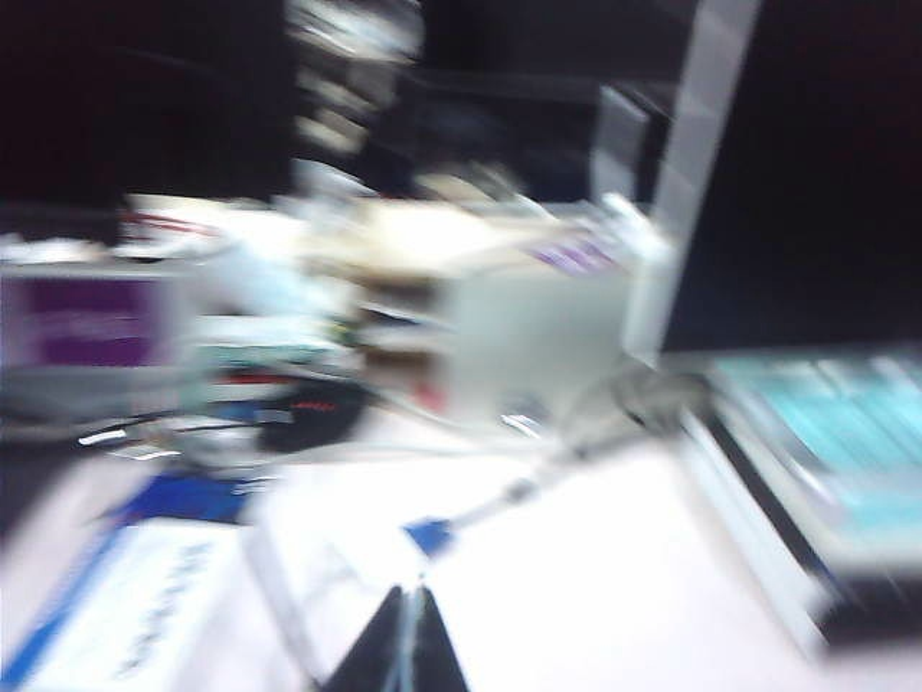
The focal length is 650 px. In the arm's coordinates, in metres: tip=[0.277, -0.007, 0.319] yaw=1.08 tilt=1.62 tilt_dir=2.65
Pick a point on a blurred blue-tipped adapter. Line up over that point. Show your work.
Blurred blue-tipped adapter: pixel (428, 534)
Spot straight below the gripper: below the image
Gap right in the image: about -0.019 m
Gap up in the image: about 0.307 m
Image right, in the arm's axes = (cos(yaw), sin(yaw)) = (cos(1.08), sin(1.08)) = (0.471, 0.882)
Image up, in the arm's axes = (-sin(yaw), cos(yaw)) = (-0.882, 0.471)
Move = gap right * image right + gap up * image up = -0.019 * (0.471, 0.882) + 0.307 * (-0.882, 0.471) = (-0.280, 0.128) m
Target = tip + move = (0.277, -0.007) + (-0.280, 0.128) = (-0.003, 0.121) m
Length of the move = sqrt((-0.280)^2 + 0.128^2) = 0.308 m
Lined up before moving (within 0.02 m)? 0.308 >= 0.02, so no
